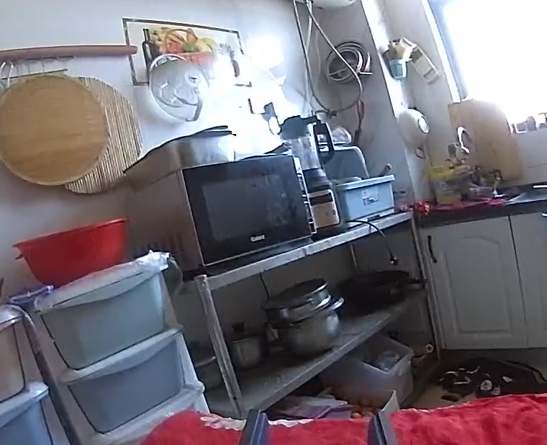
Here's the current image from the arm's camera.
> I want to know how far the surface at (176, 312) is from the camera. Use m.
~1.15 meters.
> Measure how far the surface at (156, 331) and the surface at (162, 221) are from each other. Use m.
~0.32 meters.
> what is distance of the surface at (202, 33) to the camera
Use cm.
~173 centimeters.
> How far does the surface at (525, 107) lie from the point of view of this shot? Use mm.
~2021 millimeters.
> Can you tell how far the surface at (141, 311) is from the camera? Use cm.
~95 centimeters.
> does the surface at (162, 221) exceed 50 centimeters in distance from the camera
Yep.
